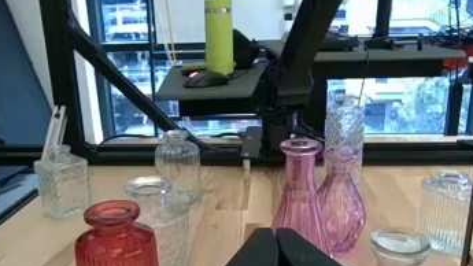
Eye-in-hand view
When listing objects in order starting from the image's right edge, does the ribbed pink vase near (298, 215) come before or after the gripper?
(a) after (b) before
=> b
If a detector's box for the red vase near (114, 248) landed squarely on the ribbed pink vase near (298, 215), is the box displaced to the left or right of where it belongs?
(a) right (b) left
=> a
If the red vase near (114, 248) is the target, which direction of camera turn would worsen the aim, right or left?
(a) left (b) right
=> b
